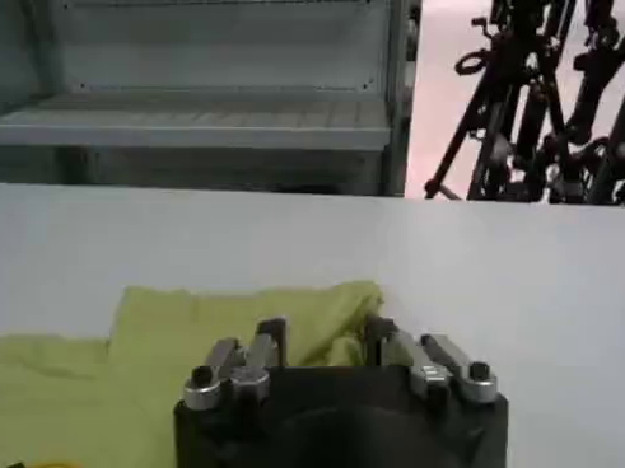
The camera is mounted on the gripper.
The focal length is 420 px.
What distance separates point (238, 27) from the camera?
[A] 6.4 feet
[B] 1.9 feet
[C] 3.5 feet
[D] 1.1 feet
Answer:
[C]
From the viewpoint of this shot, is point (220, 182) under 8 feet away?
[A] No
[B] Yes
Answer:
[B]
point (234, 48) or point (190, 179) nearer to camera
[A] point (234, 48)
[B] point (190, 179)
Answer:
[A]
